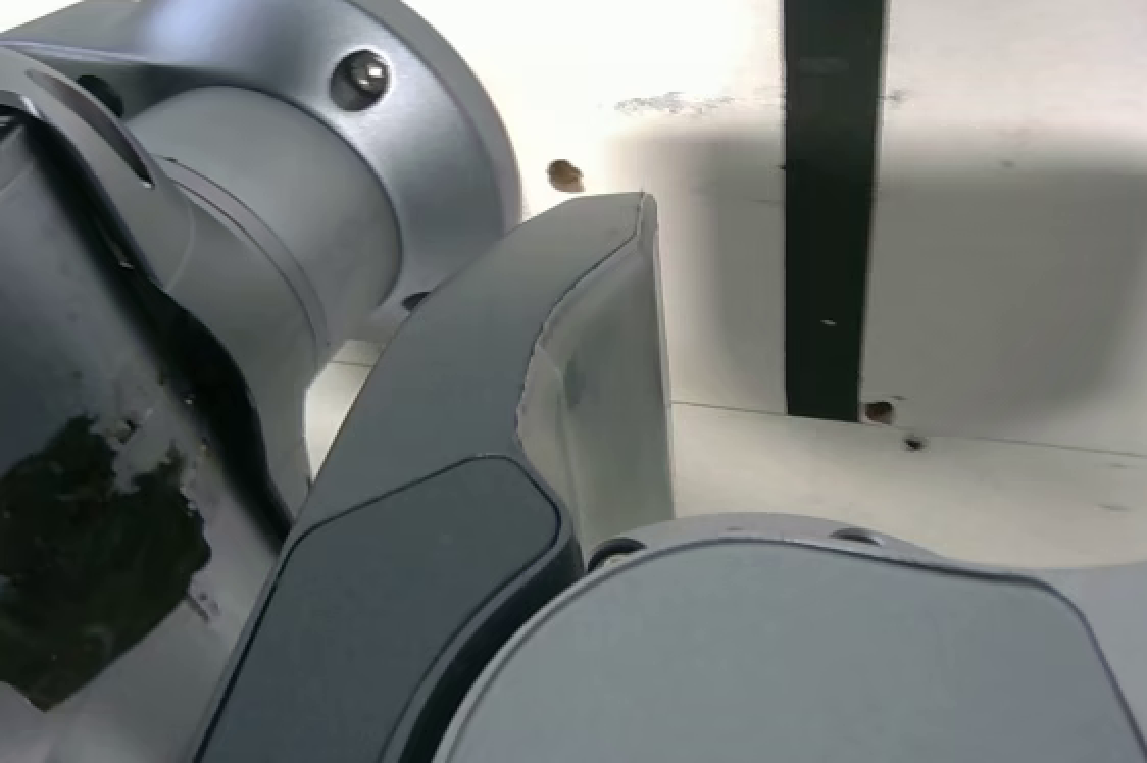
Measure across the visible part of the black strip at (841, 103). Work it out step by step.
Physical size ≈ 1.9 cm
Endpoints: (784, 103), (880, 103)
Apparent size = 880 − 784 = 96 px
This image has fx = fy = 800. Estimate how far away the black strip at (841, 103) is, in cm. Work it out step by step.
Distance from the camera = focal length × physical size ÷ apparent size = 800 × 1.9 ÷ 96 = 15.8 cm
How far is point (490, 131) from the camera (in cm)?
18.3
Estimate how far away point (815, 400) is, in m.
0.22
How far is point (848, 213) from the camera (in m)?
0.18
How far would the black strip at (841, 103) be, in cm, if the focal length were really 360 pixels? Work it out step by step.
Distance from the camera = focal length × physical size ÷ apparent size = 360 × 1.9 ÷ 96 = 7.1 cm
